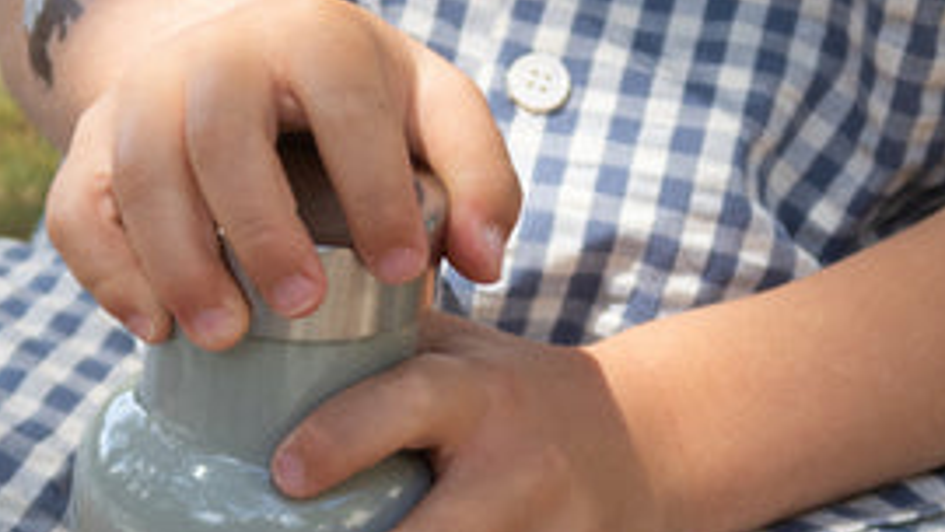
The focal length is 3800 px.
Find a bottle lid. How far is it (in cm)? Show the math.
Location: (341, 260)
Endpoints: (306, 134), (348, 341)
Span in pixels = √((348 − 306)² + (341 − 134)²) = 211 px
Real span ≈ 3.9 cm
Depth = focal length × real span ÷ span in pixels = 3800 × 3.9 ÷ 211 = 70.2 cm
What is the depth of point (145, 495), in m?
0.72
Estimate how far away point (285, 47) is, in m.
0.70
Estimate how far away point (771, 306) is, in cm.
76.8
